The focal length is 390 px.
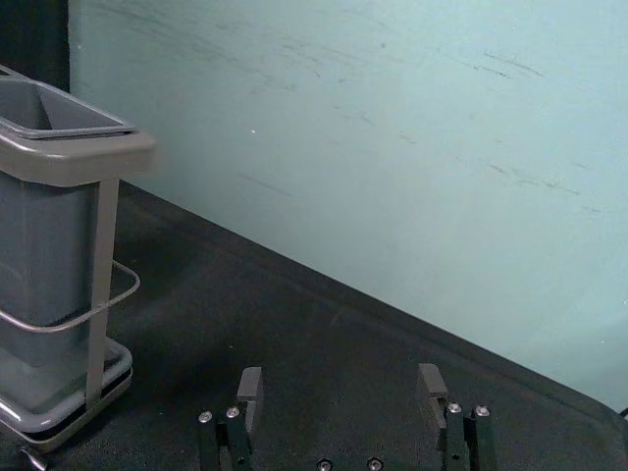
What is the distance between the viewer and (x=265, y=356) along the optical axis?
302mm

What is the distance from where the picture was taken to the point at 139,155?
0.162 meters

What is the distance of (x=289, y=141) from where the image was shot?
70.4 centimetres

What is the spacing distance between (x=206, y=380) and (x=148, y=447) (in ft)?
0.189

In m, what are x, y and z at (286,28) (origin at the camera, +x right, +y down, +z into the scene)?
(-0.045, -0.345, 0.638)

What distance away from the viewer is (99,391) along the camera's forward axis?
0.210 meters

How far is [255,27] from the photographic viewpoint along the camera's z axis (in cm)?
65.2

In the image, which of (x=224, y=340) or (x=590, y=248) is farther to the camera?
(x=590, y=248)

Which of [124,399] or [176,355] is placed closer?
[124,399]

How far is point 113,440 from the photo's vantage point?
0.684 ft

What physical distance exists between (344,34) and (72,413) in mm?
612

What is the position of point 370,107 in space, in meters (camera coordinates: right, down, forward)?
(0.095, -0.214, 0.641)

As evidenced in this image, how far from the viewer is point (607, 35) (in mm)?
514

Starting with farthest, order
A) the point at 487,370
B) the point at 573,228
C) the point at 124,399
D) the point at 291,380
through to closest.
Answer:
the point at 573,228 > the point at 487,370 > the point at 291,380 > the point at 124,399

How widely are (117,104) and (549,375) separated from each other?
100.2 centimetres

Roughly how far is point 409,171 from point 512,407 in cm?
41.5

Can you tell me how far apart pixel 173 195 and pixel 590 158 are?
0.758 metres

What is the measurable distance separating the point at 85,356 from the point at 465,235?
0.607 m

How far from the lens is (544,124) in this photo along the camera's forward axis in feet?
1.875

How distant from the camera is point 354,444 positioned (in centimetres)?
25.9

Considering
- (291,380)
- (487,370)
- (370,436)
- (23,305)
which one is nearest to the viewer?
(23,305)

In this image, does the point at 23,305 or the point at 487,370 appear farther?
the point at 487,370

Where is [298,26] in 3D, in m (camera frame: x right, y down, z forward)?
(-0.024, -0.344, 0.630)
